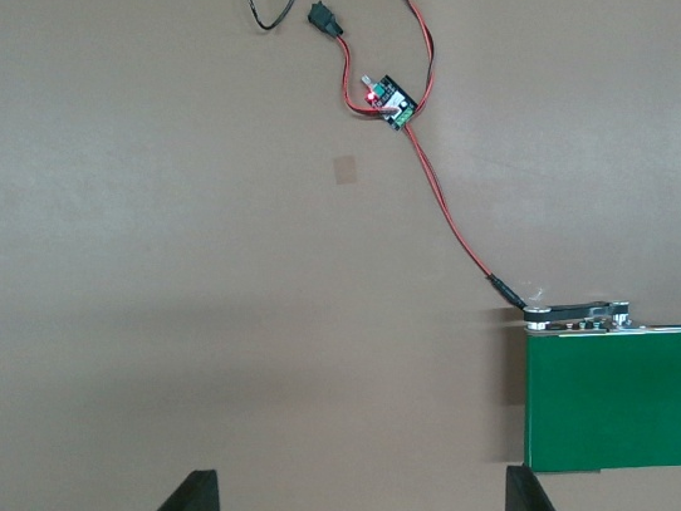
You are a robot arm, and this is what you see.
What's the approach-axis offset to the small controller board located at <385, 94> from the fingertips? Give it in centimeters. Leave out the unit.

37.4

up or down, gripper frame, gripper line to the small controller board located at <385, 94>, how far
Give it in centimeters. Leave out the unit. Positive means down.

-24.4

